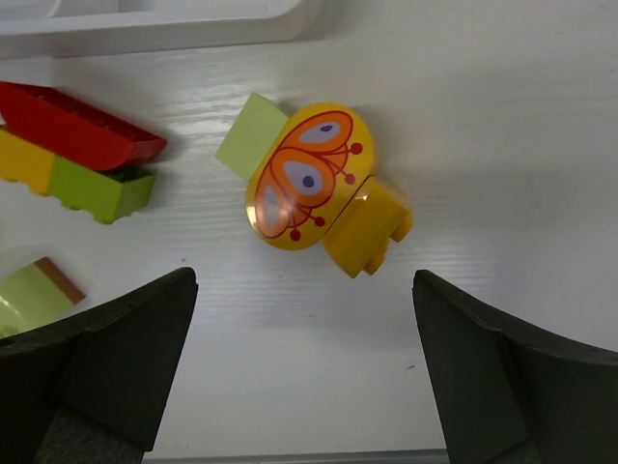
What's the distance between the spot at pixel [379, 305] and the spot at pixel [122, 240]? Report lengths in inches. 5.7 inches.
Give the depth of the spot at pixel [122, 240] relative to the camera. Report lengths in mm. 204 millimetres.
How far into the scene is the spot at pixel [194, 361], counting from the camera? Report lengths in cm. 22.3 centimetres.
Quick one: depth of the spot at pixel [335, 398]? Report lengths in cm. 22.4 centimetres.
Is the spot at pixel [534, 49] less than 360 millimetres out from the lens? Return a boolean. True
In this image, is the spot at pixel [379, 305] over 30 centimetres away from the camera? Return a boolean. False
